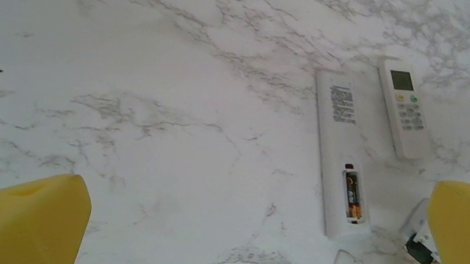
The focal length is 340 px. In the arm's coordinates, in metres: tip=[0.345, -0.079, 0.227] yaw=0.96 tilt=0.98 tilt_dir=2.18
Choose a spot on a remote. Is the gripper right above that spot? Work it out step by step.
Remote: at (338, 135)
Spot straight below the gripper: (140, 213)
Gap right in the picture ≈ 0.193 m
Gap up in the picture ≈ 0.085 m
Picture right, in the arm's axes = (cos(yaw), sin(yaw)) = (cos(0.96), sin(0.96)) = (0.574, 0.819)
Picture up, in the arm's axes = (-sin(yaw), cos(yaw)) = (-0.819, 0.574)
Move = gap right × picture right + gap up × picture up = 0.193 × (0.574, 0.819) + 0.085 × (-0.819, 0.574) = (0.041, 0.207) m
New position = tip + move = (0.345, -0.079) + (0.041, 0.207) = (0.386, 0.128) m
Distance to move = √(0.041² + 0.207²) = 0.211 m
Lined up (within 0.02 m)? 0.211 ≥ 0.02, so no
